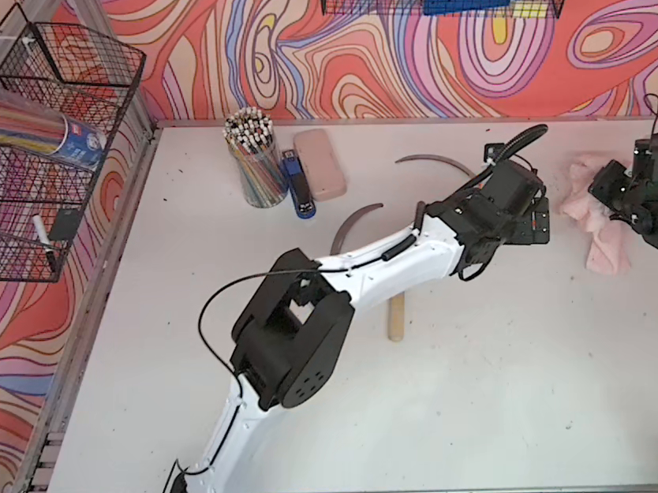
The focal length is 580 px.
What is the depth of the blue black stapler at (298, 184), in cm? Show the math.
Physical size ≈ 14.7 cm
Edge pixels: (288, 149), (308, 220)
Apparent size = √((308 − 288)² + (220 − 149)²) = 74 px
Depth = focal length × physical size / apparent size = 580 × 14.7 / 74 = 115.2 cm
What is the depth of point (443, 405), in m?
0.859
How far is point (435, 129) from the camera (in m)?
1.237
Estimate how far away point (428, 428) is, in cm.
84.3
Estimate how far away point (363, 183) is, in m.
1.106
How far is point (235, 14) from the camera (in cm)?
107.6
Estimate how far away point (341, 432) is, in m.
0.850
